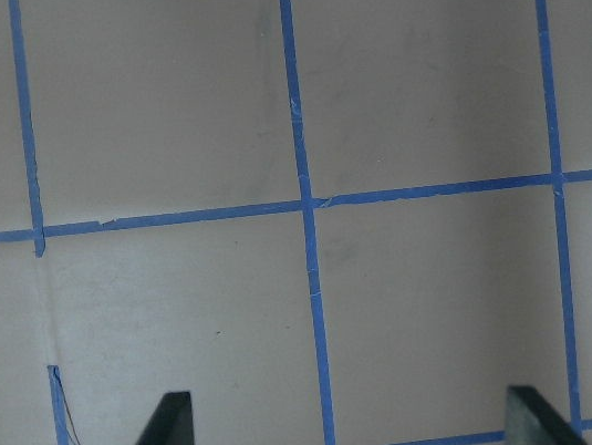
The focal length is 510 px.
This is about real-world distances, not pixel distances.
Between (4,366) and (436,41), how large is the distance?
500 millimetres

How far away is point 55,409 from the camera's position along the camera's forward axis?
1.588 feet

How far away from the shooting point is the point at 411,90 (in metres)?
0.475

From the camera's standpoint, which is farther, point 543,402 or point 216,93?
point 216,93

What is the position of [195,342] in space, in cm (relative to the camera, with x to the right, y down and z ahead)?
(-9.4, 11.2, 48.3)

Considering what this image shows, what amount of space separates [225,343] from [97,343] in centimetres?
11.7

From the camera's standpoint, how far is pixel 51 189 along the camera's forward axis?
473 millimetres

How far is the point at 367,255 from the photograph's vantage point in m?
0.482

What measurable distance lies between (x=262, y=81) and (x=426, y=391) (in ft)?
1.081

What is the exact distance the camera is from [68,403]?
48.4 cm

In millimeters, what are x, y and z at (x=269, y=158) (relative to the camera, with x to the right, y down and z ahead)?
(-25, -59, 476)

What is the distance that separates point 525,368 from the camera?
1.608ft

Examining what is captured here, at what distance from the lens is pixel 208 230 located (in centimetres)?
47.8

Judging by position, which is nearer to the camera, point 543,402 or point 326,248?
point 543,402

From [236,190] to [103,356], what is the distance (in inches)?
7.75

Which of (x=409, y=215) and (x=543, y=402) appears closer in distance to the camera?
(x=543, y=402)

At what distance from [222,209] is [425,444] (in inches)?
11.61

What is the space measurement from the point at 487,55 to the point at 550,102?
0.074 meters

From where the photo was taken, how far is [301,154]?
0.476m

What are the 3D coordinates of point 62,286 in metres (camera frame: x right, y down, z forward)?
(-0.214, 0.058, 0.478)

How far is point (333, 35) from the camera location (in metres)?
0.471
